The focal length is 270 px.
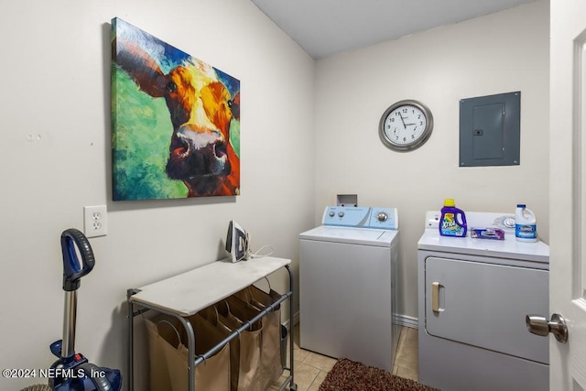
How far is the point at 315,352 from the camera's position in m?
2.04

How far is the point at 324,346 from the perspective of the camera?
2002mm

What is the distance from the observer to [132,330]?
3.69 feet

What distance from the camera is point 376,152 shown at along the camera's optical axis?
250cm

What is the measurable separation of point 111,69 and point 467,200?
2.45m

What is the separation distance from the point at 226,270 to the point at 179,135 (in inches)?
28.8

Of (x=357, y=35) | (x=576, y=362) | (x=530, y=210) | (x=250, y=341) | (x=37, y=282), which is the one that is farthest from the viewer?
(x=357, y=35)

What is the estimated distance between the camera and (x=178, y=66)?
4.34 ft

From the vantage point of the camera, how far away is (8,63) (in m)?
0.84

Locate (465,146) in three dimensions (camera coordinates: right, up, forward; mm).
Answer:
(1376, 394, 2145)

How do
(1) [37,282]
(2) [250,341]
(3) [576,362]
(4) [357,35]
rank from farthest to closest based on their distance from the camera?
1. (4) [357,35]
2. (2) [250,341]
3. (1) [37,282]
4. (3) [576,362]

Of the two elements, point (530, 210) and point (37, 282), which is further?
point (530, 210)

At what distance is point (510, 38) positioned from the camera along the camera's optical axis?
78.7 inches

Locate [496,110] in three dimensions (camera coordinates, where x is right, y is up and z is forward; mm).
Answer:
(1550, 648, 2047)

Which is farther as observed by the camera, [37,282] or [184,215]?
[184,215]

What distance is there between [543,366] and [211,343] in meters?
1.73

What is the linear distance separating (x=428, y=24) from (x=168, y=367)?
286 cm

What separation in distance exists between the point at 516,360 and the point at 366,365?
86 cm

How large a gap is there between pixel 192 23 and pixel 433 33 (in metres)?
1.94

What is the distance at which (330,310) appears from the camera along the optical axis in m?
1.97

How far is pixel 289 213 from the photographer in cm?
237

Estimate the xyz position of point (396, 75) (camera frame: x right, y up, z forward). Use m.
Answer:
(0.92, 1.07, 2.39)

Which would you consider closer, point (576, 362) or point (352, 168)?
point (576, 362)
